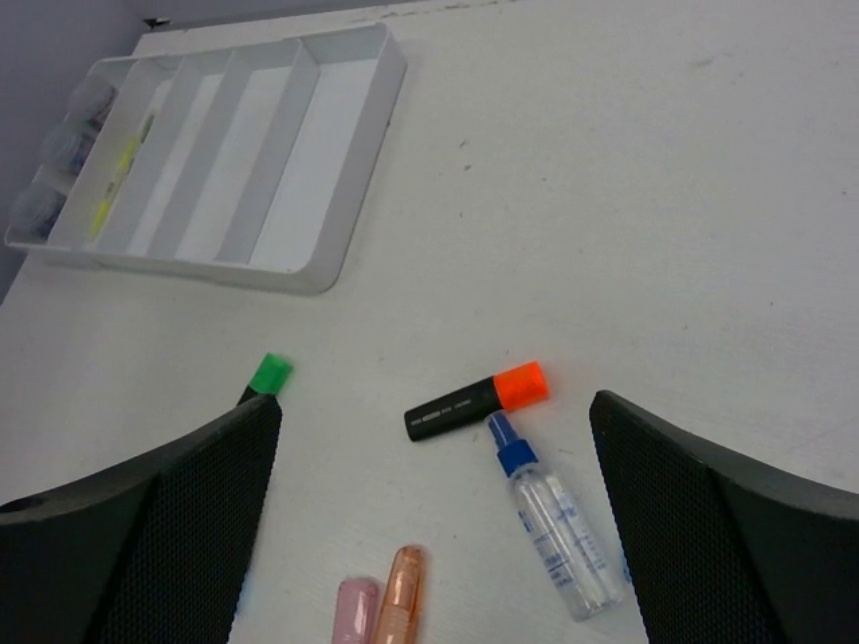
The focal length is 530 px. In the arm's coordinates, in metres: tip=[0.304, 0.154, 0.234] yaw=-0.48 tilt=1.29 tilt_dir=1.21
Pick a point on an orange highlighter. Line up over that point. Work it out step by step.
Orange highlighter: pixel (477, 403)
Where the gripper would land: (569, 479)
Offset right in the image ≈ -0.057 m
Offset up in the image ≈ 0.053 m
Image right, in the arm's axes = (cos(yaw), sin(yaw)) = (cos(-0.48), sin(-0.48)) = (0.887, -0.462)
Image up, in the arm's axes = (-sin(yaw), cos(yaw)) = (0.462, 0.887)
Move = offset right × image right + offset up × image up = -0.057 × (0.887, -0.462) + 0.053 × (0.462, 0.887) = (-0.026, 0.073) m
New position = tip + move = (0.304, 0.154) + (-0.026, 0.073) = (0.278, 0.227) m
Distance to move = √((-0.026)² + 0.073²) = 0.077 m
Lined up before the move (within 0.02 m)? 0.077 ≥ 0.02, so no
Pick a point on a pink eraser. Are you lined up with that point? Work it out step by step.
Pink eraser: pixel (356, 611)
Where the gripper would land: (569, 479)
Offset right in the image ≈ -0.145 m
Offset up in the image ≈ -0.081 m
Image right, in the arm's axes = (cos(yaw), sin(yaw)) = (cos(-0.48), sin(-0.48)) = (0.887, -0.462)
Image up, in the arm's axes = (-sin(yaw), cos(yaw)) = (0.462, 0.887)
Move = offset right × image right + offset up × image up = -0.145 × (0.887, -0.462) + (-0.081) × (0.462, 0.887) = (-0.166, -0.005) m
New position = tip + move = (0.304, 0.154) + (-0.166, -0.005) = (0.138, 0.149) m
Distance to move = √((-0.166)² + (-0.005)²) = 0.166 m
Lined up (within 0.02 m)? 0.166 ≥ 0.02, so no
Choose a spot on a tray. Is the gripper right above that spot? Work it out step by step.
Tray: pixel (363, 161)
Where the gripper would land: (569, 479)
Offset right in the image ≈ -0.157 m
Offset up in the image ≈ 0.285 m
Image right, in the arm's axes = (cos(yaw), sin(yaw)) = (cos(-0.48), sin(-0.48)) = (0.887, -0.462)
Image up, in the arm's axes = (-sin(yaw), cos(yaw)) = (0.462, 0.887)
Move = offset right × image right + offset up × image up = -0.157 × (0.887, -0.462) + 0.285 × (0.462, 0.887) = (-0.008, 0.325) m
New position = tip + move = (0.304, 0.154) + (-0.008, 0.325) = (0.296, 0.479) m
Distance to move = √((-0.008)² + 0.325²) = 0.325 m
Lined up (within 0.02 m)? 0.325 ≥ 0.02, so no
